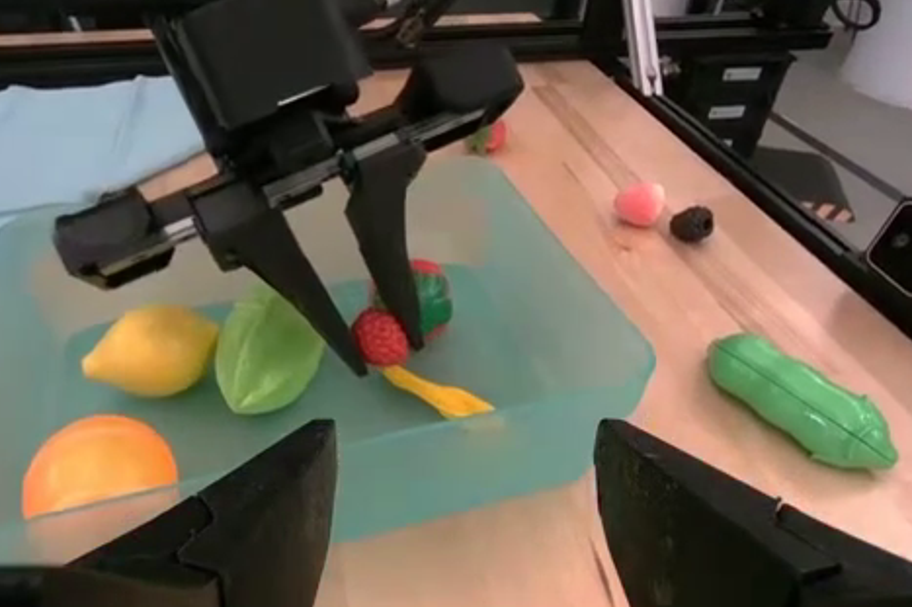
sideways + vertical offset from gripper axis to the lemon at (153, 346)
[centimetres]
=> In the gripper frame, pointing the fingers straight at the lemon at (153, 346) calls for a shift of 12.7cm to the left and 4.5cm down.
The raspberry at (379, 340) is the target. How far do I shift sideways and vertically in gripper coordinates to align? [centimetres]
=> The gripper should go 2.3cm to the left and 3.1cm down.
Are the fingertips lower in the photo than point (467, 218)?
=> Yes.
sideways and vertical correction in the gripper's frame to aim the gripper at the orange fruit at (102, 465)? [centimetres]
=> Go 11.6cm to the left and 5.9cm down.
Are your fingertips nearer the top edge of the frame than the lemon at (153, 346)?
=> No.
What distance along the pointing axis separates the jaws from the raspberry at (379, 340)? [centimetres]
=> Estimated 13.8cm.
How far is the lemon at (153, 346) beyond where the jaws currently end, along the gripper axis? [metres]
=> Approx. 0.168m.
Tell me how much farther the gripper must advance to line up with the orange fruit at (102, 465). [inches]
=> 3.5in from the fingertips.
